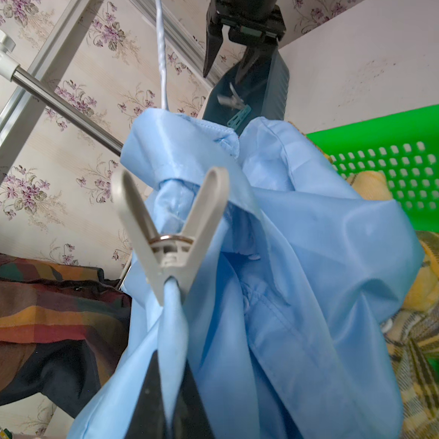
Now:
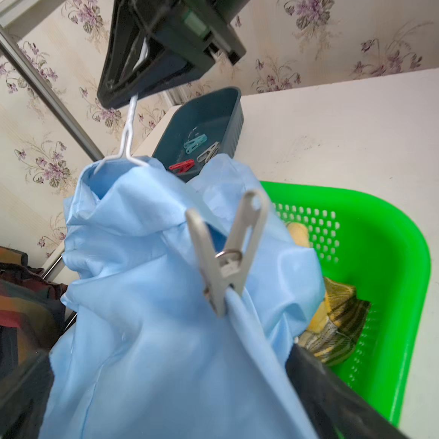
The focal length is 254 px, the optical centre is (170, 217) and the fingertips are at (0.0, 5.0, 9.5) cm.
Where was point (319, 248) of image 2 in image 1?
[413, 196]
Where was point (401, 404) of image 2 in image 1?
out of view
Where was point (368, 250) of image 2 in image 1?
out of view
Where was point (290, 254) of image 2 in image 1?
[360, 214]
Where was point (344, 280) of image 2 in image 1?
out of view
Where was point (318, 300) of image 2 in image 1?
[413, 268]
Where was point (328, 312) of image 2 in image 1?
out of view
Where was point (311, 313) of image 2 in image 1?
[404, 287]
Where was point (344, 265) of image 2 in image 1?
out of view
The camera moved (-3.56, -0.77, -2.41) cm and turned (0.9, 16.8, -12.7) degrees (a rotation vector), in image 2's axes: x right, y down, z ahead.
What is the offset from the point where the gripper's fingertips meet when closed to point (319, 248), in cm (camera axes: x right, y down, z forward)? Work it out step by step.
Match in image 1: (413, 196)
Lens distortion: small
Corrected for the turn = (413, 196) rotated by (-0.9, -16.8, 12.7) degrees = (298, 240)
Disparity in x = 298 - 319 = -21 px
Pixels from centre = 298 - 170 = 128 px
Depth = (focal length * move right - pixels from centre * move ahead) / disparity = (254 * (-3.56) - 128 * (-2.41)) / (-21) = (-904.24 - (-308.48)) / (-21) = -595.76 / (-21) = 28.4 cm
Right of the camera ≈ 16.7 cm
Down from the camera ≈ 3.3 cm
Offset = (right, down, depth) - fingertips = (16.7, 3.3, 28.4) - (0.0, 5.0, 9.5) = (16.7, -1.7, 18.9) cm
Between the fingers? no
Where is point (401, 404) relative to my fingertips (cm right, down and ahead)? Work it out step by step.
Match in image 1: out of view, so can't triangulate
Depth by eye ≈ 14.4 cm
Right of the camera ≈ 13.1 cm
Down from the camera ≈ 9.9 cm
Offset = (right, down, depth) - fingertips = (13.1, 9.9, 14.4) - (0.0, 5.0, 9.5) = (13.1, 4.9, 4.9) cm
Between the fingers? no
